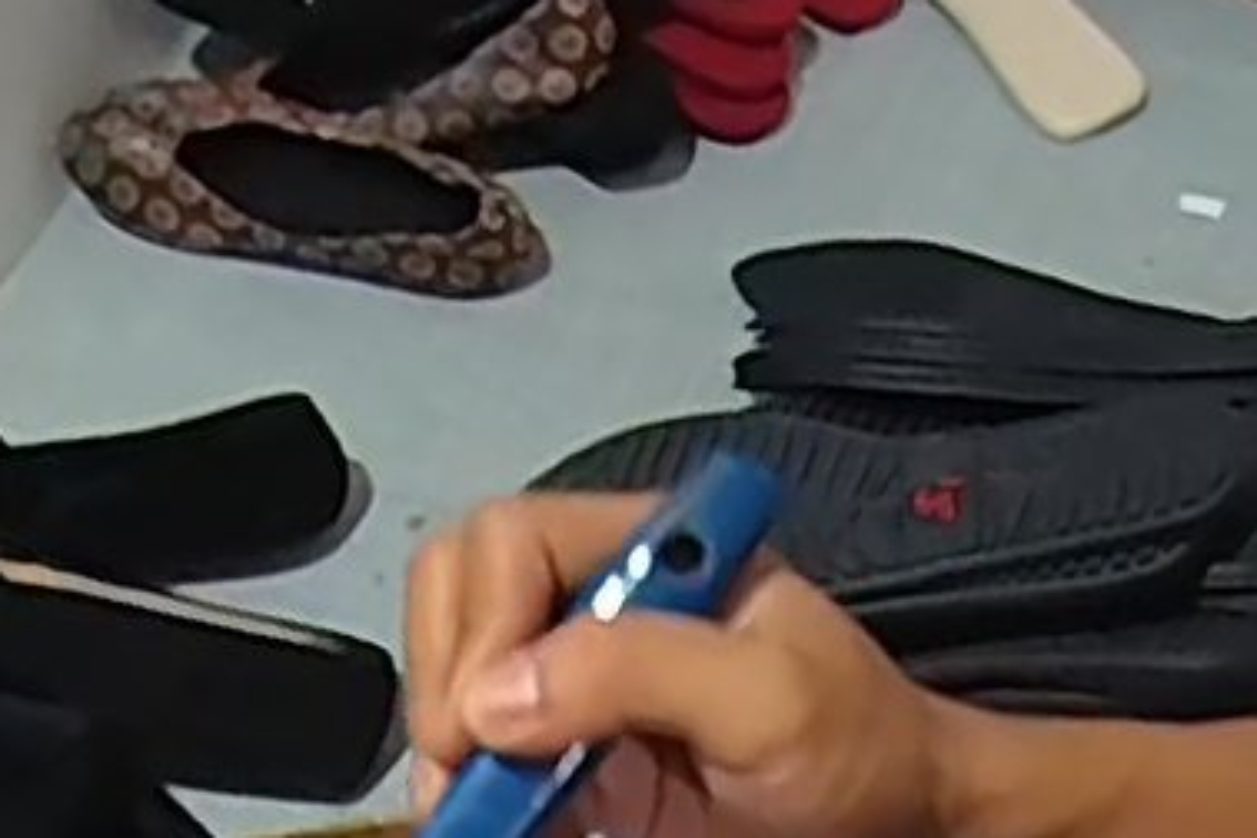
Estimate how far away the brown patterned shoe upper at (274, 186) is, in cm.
89.5
